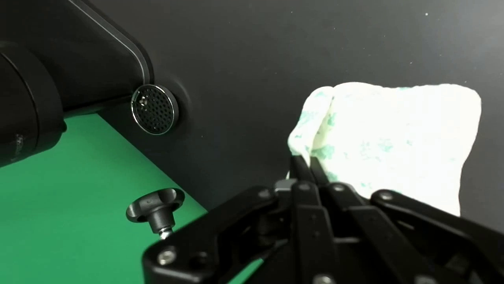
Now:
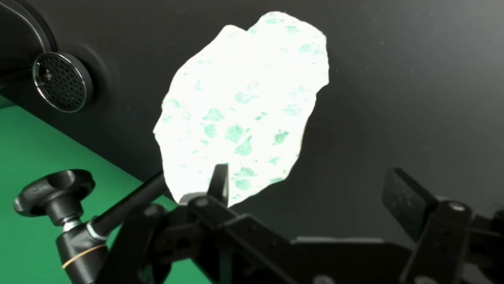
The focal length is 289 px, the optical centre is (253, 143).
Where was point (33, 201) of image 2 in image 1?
[145, 210]
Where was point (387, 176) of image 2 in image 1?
on the gripper
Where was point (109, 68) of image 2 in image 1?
[194, 102]
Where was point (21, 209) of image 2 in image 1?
[133, 215]
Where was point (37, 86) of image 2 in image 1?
[132, 110]
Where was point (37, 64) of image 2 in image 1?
[138, 92]
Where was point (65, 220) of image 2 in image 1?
[162, 229]
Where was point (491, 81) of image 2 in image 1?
out of view
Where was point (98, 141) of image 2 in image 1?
[167, 161]
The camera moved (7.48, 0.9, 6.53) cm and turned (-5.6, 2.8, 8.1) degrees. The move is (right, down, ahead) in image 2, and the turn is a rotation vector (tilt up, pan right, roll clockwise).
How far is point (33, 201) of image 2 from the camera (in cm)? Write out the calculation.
Match in image 1: (145, 210)
Lens distortion: small
Without the rotation = (145, 210) rotated by (5.6, -2.8, -8.1) degrees = (140, 197)
Disparity in x = 140 - 33 = 107 px
Pixels from centre = 140 - 253 = -113 px
Depth = (focal length * move right - pixels from centre * move ahead) / disparity = (289 * 7.48 - (-113) * 6.53) / 107 = (2161.72 - (-737.89)) / 107 = 2899.61 / 107 = 27.1 cm
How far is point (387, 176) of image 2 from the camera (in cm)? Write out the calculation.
Match in image 1: it moves with the camera, so can't triangulate
Estimated depth ≈ 15.9 cm
